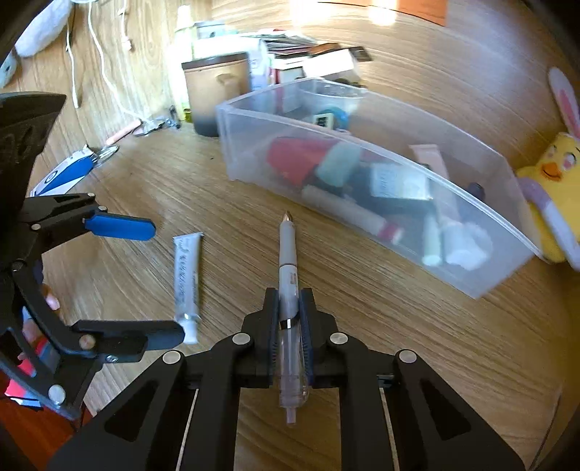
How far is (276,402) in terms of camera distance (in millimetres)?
96

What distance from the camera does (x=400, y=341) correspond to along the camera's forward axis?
115 millimetres

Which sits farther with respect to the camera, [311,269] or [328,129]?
[311,269]

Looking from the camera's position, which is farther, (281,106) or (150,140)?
(150,140)

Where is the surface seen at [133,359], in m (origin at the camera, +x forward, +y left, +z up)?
(0.068, 0.064, -0.050)

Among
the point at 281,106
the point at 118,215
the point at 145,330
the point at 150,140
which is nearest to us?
the point at 145,330

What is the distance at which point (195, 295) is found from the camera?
0.123m

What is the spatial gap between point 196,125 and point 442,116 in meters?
0.371

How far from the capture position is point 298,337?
0.342 feet

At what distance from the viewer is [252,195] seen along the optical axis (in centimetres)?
19.7

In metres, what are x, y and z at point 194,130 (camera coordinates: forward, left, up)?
(0.294, 0.140, 0.168)

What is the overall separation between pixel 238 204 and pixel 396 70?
0.317m

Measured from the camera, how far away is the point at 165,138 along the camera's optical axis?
286 mm

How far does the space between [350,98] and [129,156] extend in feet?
1.060

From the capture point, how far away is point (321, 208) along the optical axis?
0.175 metres

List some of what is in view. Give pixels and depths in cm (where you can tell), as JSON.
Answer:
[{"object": "grey-white pen", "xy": [288, 253], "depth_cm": 14.0}, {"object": "tube", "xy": [186, 275], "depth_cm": 13.1}, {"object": "blue-white packet", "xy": [65, 174]}, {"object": "clear plastic bin", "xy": [485, 275]}]

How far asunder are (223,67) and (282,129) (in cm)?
15.7

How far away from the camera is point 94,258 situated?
0.148 meters
